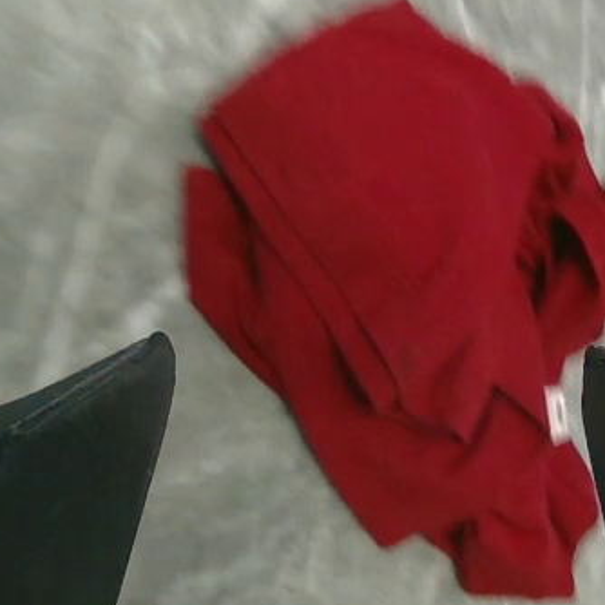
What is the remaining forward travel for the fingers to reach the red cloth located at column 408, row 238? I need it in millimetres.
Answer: 116mm
